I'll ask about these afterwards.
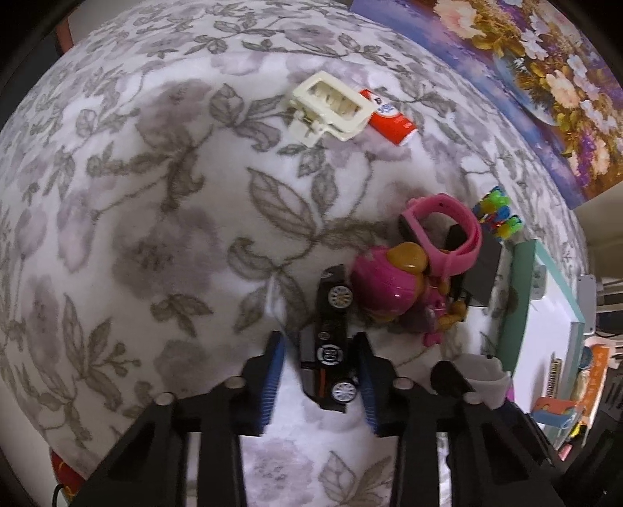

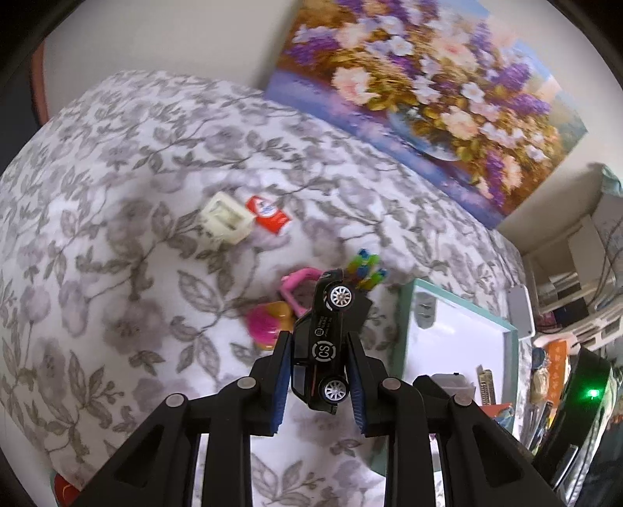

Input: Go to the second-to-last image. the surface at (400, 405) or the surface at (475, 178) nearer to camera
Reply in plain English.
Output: The surface at (400, 405) is in front.
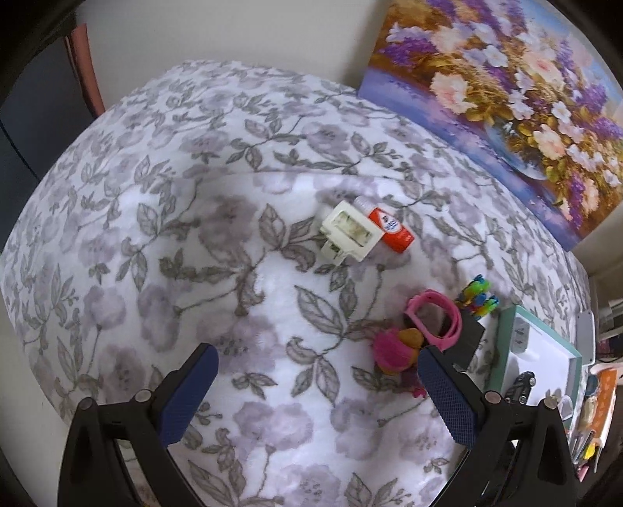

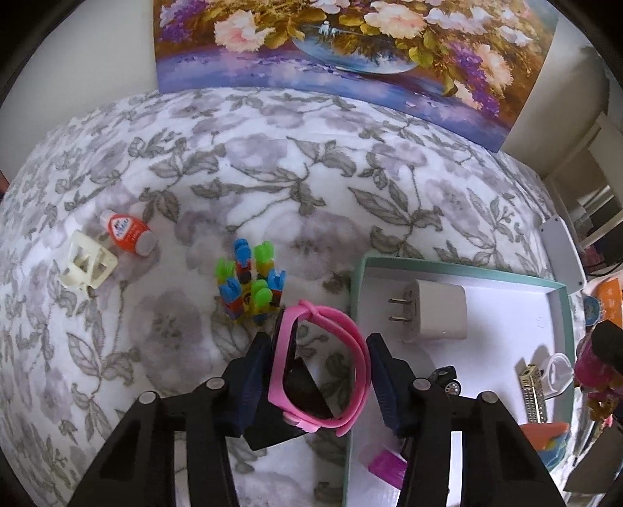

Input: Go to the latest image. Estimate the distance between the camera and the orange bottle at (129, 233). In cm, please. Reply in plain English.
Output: Maybe 14.1 cm.
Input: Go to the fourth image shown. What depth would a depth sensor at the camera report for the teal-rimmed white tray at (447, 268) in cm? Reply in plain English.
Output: I'd estimate 15.6 cm.
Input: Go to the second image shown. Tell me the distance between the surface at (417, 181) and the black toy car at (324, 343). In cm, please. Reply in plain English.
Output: 41.6 cm
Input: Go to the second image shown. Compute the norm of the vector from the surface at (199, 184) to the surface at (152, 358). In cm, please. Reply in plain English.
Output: That's roughly 19.7 cm.
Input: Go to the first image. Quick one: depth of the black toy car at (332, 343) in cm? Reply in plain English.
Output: Roughly 10.8 cm.
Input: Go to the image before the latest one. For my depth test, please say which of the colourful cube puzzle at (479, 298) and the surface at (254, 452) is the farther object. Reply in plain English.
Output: The colourful cube puzzle at (479, 298) sits farther back.
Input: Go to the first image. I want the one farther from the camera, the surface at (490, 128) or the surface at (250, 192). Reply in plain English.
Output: It's the surface at (490, 128).
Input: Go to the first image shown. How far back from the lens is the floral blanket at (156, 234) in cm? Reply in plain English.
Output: Looks like 11.4 cm.
